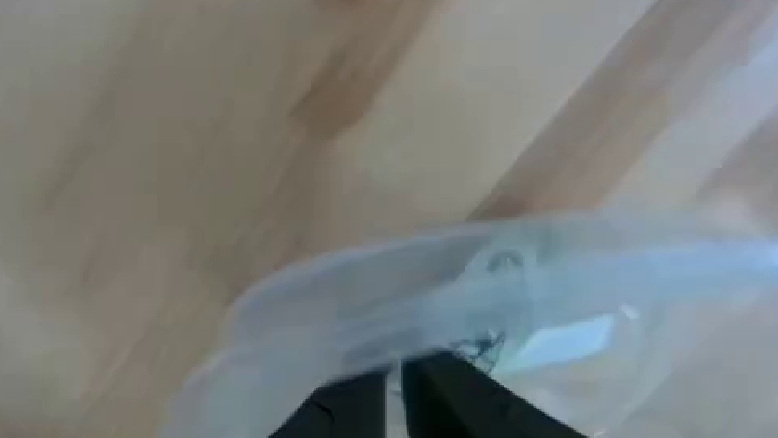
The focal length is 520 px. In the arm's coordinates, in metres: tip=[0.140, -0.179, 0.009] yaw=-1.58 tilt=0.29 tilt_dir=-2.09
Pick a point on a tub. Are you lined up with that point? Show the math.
Tub: pixel (570, 340)
Where the gripper would land: (364, 301)
Offset right in the picture ≈ 0.062 m
Offset up in the picture ≈ -0.023 m
Picture right, in the arm's axes = (cos(yaw), sin(yaw)) = (cos(-1.58), sin(-1.58)) = (-0.009, -1.000)
Picture up, in the arm's axes = (-sin(yaw), cos(yaw)) = (1.000, -0.009)
Move = offset right × picture right + offset up × picture up = 0.062 × (-0.009, -1.000) + (-0.023) × (1.000, -0.009) = (-0.024, -0.062) m
New position = tip + move = (0.140, -0.179) + (-0.024, -0.062) = (0.116, -0.241) m
Distance to move = √((-0.024)² + (-0.062)²) = 0.066 m
Lined up (within 0.02 m)? 0.066 ≥ 0.02, so no
